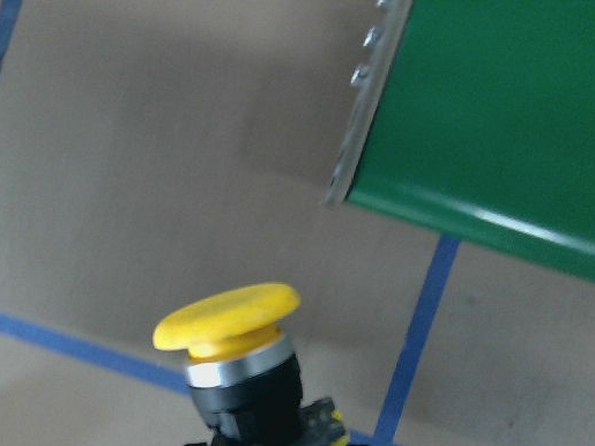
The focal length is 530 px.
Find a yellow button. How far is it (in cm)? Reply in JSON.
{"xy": [229, 324], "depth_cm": 13.6}
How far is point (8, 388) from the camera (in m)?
0.27
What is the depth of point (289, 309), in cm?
14.1
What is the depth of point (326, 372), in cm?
26.6
